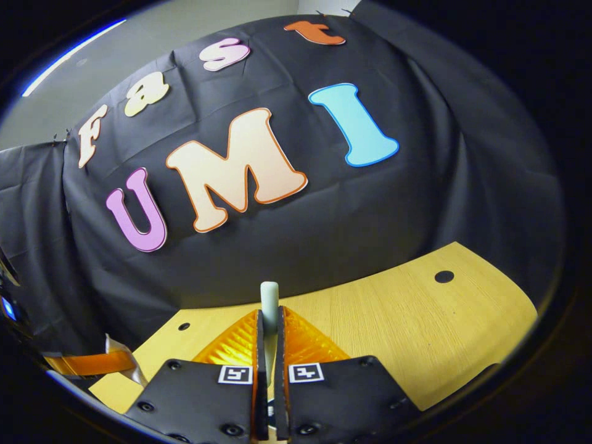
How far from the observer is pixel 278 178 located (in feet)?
1.787

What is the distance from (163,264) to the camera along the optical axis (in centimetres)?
59.8

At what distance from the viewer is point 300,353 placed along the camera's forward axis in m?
0.075

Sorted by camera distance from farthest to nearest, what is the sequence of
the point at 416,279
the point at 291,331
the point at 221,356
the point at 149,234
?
the point at 149,234, the point at 416,279, the point at 291,331, the point at 221,356

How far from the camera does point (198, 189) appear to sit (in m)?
0.556

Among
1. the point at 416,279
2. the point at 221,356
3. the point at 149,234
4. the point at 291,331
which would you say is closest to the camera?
the point at 221,356

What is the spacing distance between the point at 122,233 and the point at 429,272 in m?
1.089

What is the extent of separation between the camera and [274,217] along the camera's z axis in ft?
1.850

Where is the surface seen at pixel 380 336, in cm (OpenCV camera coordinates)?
(18.1, 25.5, 31.0)

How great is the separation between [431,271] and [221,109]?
2.704 feet

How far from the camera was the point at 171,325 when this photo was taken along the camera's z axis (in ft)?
1.841

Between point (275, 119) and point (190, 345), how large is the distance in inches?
32.34

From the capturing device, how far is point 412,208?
0.522 metres

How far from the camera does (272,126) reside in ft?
1.701

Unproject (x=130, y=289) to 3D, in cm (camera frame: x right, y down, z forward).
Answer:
(-71.9, 34.1, 59.6)

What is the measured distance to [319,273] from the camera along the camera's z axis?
0.586 meters

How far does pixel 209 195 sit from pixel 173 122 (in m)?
0.346

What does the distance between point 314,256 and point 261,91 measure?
613 mm

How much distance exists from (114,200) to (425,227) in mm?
1121

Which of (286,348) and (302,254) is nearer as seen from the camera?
(286,348)

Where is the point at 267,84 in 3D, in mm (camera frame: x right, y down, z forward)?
(-72, -506, 490)
